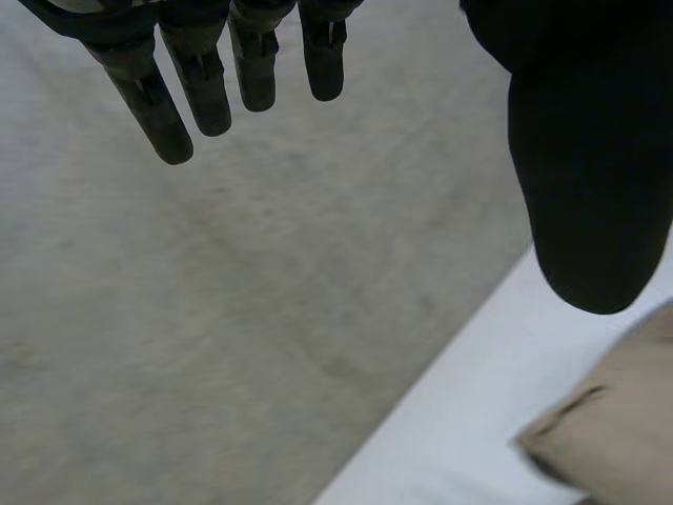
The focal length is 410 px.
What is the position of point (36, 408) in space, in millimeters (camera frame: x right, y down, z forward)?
(-369, 187, 501)

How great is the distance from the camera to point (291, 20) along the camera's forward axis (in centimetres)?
73.2

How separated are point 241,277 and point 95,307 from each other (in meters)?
0.195

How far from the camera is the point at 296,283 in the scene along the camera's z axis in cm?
62.9

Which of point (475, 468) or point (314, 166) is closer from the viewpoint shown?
point (475, 468)

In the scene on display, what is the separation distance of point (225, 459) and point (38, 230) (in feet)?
1.290

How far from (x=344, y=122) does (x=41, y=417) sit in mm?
609

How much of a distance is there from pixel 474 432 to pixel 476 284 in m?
0.341

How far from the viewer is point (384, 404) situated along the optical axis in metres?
0.627

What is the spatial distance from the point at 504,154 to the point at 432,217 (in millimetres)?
220

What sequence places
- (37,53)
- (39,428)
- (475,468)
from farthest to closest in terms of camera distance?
(37,53) → (39,428) → (475,468)

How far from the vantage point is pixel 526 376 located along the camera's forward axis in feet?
1.436

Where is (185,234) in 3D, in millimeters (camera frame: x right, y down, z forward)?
(-220, -32, 598)

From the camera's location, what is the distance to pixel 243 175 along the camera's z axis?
0.643 m

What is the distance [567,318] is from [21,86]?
78.1 centimetres

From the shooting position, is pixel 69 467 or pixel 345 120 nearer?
pixel 69 467

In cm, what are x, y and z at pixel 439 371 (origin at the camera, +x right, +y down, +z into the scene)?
(15.2, 17.4, 61.8)

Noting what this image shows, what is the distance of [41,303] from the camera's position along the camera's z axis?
527 mm

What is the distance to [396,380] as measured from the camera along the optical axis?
641 mm

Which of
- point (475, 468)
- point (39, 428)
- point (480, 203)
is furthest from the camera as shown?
point (480, 203)

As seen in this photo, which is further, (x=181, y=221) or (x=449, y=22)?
(x=449, y=22)

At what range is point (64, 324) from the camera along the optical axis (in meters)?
0.529

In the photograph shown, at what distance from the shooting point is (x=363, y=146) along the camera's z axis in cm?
71.5
